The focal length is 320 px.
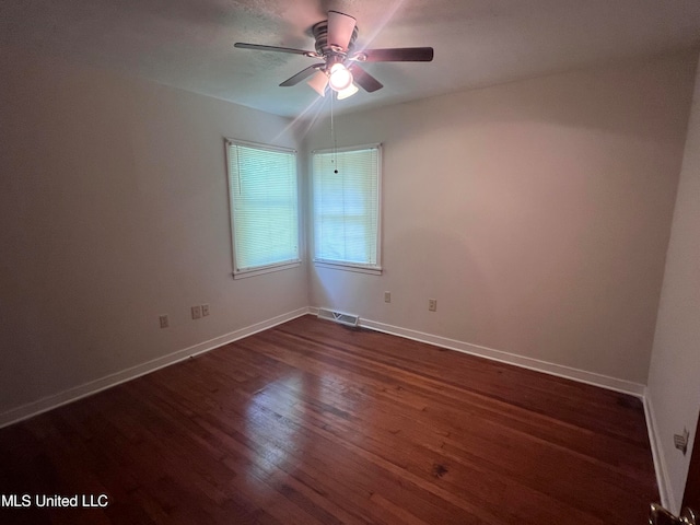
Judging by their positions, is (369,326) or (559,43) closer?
(559,43)

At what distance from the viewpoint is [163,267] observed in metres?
2.88

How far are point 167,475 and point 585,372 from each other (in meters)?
3.05

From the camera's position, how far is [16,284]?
7.02ft

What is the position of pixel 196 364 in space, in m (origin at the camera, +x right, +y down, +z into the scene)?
(-1.42, 0.94, 2.97)

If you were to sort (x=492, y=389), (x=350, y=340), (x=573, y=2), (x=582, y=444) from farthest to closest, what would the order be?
1. (x=350, y=340)
2. (x=492, y=389)
3. (x=582, y=444)
4. (x=573, y=2)

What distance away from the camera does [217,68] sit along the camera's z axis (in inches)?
93.7

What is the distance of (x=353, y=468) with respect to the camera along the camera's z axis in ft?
5.83

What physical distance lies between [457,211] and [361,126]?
1.43 metres

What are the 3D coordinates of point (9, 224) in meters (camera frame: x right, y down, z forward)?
(-2.19, -0.24, 2.08)

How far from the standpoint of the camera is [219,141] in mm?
3176

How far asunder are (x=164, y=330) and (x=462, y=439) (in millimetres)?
2611

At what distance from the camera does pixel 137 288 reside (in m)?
2.73

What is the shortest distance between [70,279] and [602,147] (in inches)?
158

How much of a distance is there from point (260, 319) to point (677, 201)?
3.78 m

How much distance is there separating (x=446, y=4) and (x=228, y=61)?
1.49 metres

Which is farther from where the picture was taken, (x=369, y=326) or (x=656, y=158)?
(x=369, y=326)

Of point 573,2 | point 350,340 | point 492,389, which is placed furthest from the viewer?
point 350,340

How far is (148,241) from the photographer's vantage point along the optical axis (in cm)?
276

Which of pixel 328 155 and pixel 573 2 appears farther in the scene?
pixel 328 155

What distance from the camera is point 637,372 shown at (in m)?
2.45

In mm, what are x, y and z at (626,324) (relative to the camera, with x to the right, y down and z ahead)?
(2083, 466, 2436)

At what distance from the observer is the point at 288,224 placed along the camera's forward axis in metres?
3.98
